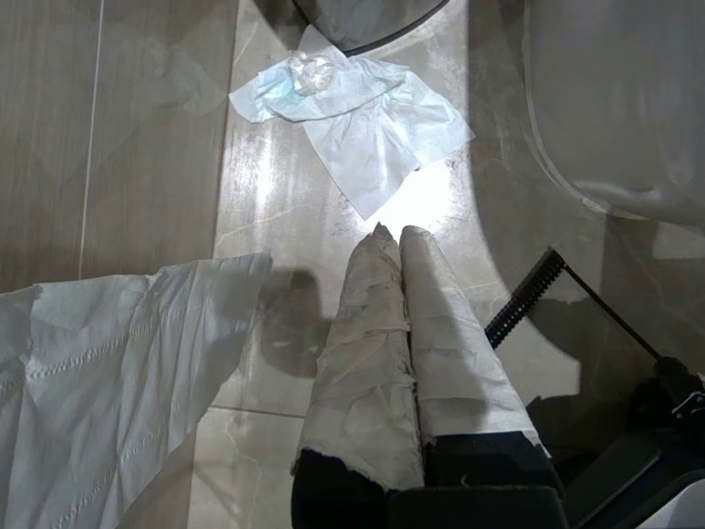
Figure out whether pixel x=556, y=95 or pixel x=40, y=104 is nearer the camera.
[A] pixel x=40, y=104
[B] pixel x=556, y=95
A
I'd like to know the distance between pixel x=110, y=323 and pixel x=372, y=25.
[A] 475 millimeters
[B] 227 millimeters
A
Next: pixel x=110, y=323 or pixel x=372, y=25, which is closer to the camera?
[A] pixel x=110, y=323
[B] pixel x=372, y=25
A
